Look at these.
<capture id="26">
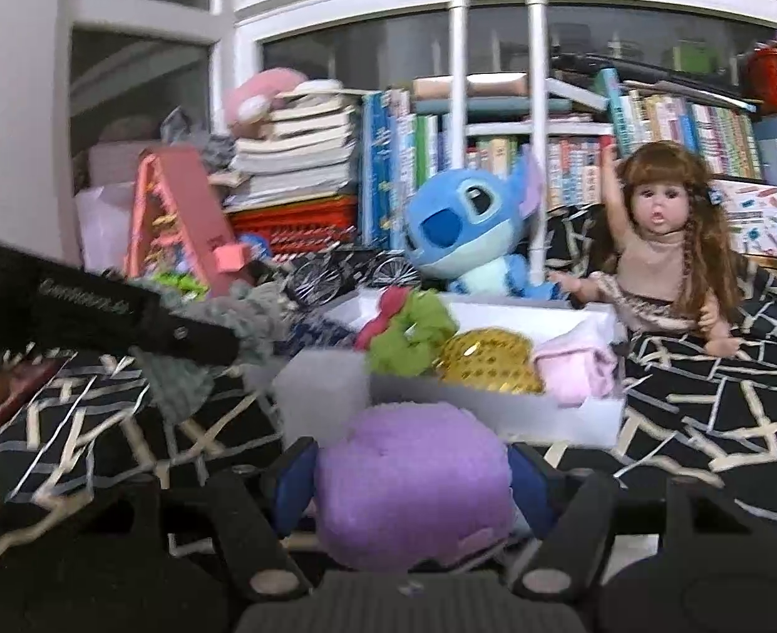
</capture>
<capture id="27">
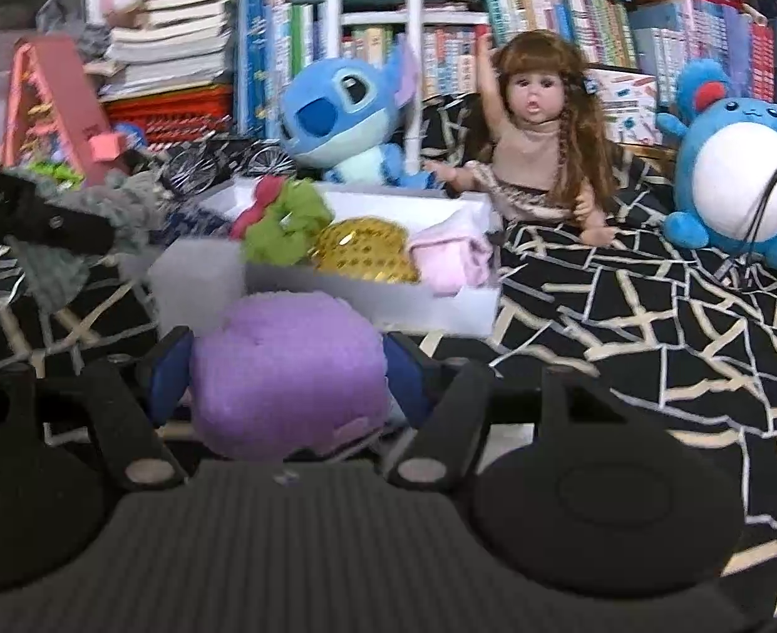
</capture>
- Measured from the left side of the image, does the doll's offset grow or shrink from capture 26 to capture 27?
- Shrink.
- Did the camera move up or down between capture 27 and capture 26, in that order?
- Up.
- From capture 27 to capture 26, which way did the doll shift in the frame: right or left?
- Right.
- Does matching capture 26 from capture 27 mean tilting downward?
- No.
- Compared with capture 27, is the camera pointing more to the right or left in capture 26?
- Left.
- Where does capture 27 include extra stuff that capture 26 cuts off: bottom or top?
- Bottom.
